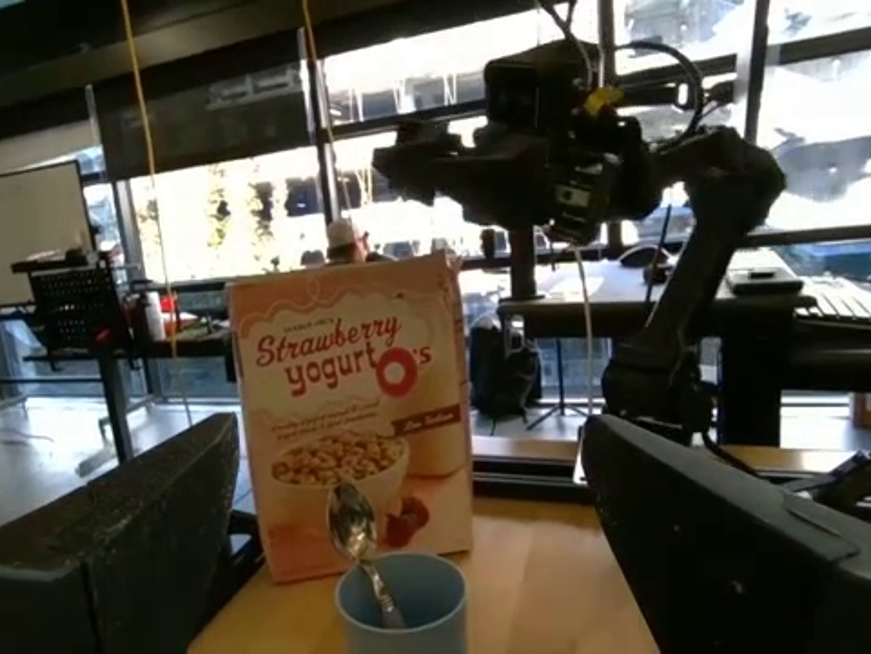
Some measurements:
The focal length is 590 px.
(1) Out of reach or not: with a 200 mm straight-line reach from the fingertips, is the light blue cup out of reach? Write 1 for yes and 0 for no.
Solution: 1
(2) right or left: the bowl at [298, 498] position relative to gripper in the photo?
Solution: left
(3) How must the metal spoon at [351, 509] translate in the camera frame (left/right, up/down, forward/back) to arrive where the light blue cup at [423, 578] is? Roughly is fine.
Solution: right 46 mm, down 45 mm, forward 1 mm
